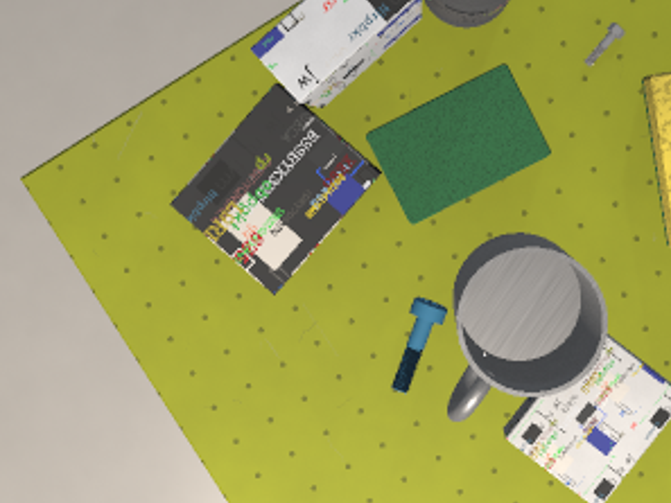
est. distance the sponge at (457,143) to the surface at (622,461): 22.5 cm
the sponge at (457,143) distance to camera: 83.9 cm
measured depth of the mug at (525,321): 87.6 cm
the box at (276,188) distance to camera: 84.6 cm
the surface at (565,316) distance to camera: 87.4 cm
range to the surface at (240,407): 89.7 cm
